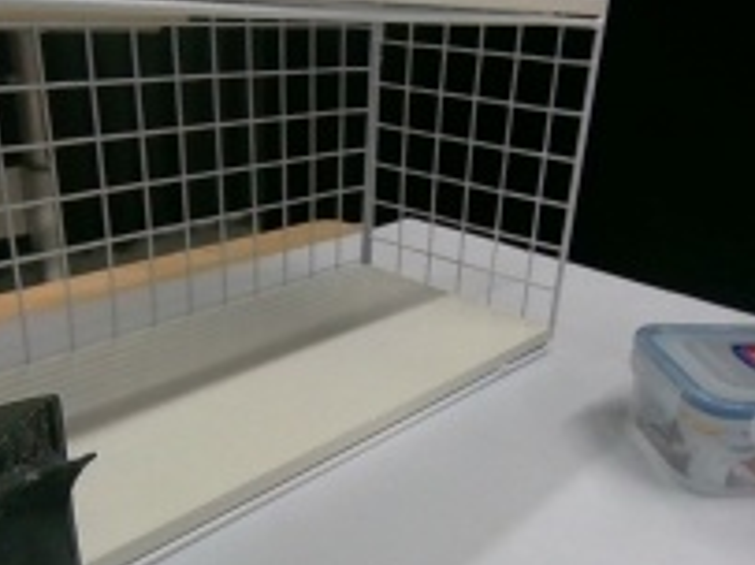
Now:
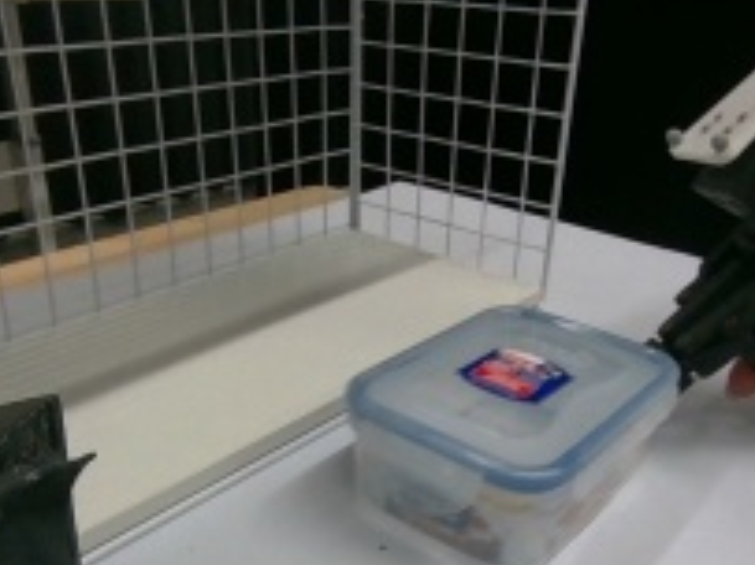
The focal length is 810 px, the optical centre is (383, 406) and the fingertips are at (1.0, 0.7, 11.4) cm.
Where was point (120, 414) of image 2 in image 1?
[138, 439]
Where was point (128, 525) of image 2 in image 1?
[145, 550]
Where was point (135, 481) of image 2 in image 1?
[153, 506]
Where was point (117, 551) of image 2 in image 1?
out of view
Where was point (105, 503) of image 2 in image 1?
[123, 529]
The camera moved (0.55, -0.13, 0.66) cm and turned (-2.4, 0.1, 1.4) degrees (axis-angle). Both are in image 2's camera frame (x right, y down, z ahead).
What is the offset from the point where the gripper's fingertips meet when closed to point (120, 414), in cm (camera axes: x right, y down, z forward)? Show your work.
In image 1: (138, 439)
Lens distortion: small
Corrected for the turn = (138, 439) rotated by (2.4, -0.1, -1.4) degrees = (137, 411)
Disparity in x = 137 - 120 = 17 px
Pixels from centre = 137 - 383 = -246 px
Depth = (focal length * move right - pixels from centre * move ahead) / disparity = (810 * 0.55 - (-246) * 0.66) / 17 = (445.5 - (-162.36)) / 17 = 607.86 / 17 = 35.8 cm
Right of the camera = (x - centre x) * depth / focal length = (120 - 383) * 35.8 / 810 = -11.6 cm
Down from the camera = (y - centre y) * depth / focal length = (414 - 406) * 35.8 / 810 = 0.4 cm
Offset = (right, down, depth) - fingertips = (-11.6, 0.4, 35.8) - (1.0, 0.7, 11.4) = (-12.6, -0.3, 24.4) cm
Is that point where the fingertips would close? no
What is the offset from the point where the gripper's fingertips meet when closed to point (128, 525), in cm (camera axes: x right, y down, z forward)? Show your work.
In image 1: (145, 550)
Lens distortion: small
Corrected for the turn = (145, 550) rotated by (2.4, -0.1, -1.4) degrees = (148, 521)
Disparity in x = 148 - 128 = 20 px
Pixels from centre = 148 - 383 = -235 px
Depth = (focal length * move right - pixels from centre * move ahead) / disparity = (810 * 0.55 - (-235) * 0.66) / 20 = (445.5 - (-155.1)) / 20 = 600.6 / 20 = 30.0 cm
Right of the camera = (x - centre x) * depth / focal length = (128 - 383) * 30.0 / 810 = -9.4 cm
Down from the camera = (y - centre y) * depth / focal length = (525 - 406) * 30.0 / 810 = 4.4 cm
Offset = (right, down, depth) - fingertips = (-9.4, 4.4, 30.0) - (1.0, 0.7, 11.4) = (-10.4, 3.7, 18.6) cm
Is that point where the fingertips would close? no
